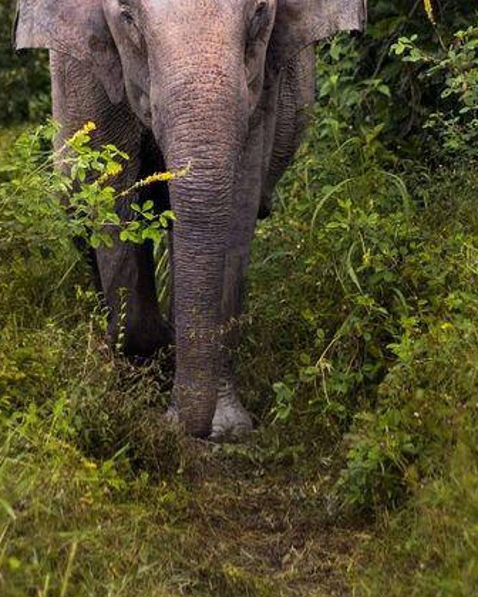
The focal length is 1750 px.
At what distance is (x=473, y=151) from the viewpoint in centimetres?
823

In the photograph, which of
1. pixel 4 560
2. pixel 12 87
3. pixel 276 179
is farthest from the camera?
pixel 12 87

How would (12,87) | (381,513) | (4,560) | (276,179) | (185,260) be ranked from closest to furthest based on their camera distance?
(4,560), (381,513), (185,260), (276,179), (12,87)

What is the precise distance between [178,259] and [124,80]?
45.3 inches

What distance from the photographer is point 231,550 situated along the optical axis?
6233 millimetres

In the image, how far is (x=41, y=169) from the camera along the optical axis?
716 cm

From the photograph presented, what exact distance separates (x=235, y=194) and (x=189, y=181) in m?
0.84

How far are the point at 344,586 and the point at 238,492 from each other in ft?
4.26

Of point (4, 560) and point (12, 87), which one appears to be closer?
point (4, 560)

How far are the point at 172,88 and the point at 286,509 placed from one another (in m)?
1.79

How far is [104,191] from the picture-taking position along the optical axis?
6617mm

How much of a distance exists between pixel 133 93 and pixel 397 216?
1324mm

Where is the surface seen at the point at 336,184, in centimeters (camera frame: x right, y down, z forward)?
(51, -60, 923)

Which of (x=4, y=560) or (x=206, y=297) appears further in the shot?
(x=206, y=297)

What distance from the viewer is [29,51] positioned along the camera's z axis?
17.3 metres

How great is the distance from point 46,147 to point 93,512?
16.8 feet

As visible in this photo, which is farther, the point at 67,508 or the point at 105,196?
the point at 105,196

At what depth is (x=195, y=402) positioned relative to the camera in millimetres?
7221

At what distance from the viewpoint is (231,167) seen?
7248mm

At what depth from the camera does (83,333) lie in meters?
7.33

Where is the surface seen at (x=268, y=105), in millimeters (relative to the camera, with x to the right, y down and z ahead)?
(142, -928, 8397)

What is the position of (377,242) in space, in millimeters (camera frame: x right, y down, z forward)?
(621, -252, 7862)

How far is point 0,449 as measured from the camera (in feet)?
18.2
